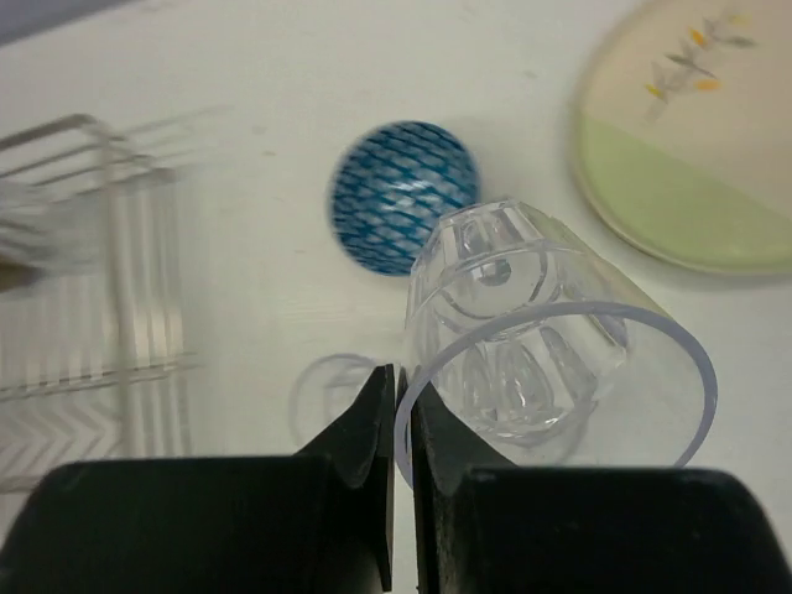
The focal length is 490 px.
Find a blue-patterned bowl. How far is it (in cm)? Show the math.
Location: (408, 173)
Opposite edges: (344, 248), (451, 135)
Size in pixels = sqrt((451 - 344)^2 + (248 - 135)^2) = 156 px
Real size ≈ 11.6 cm
Distance = focal length * real size / size in pixels = 490 * 11.6 / 156 = 36.4 cm
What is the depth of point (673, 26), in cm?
32.1
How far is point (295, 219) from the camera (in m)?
0.447
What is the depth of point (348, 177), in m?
0.380
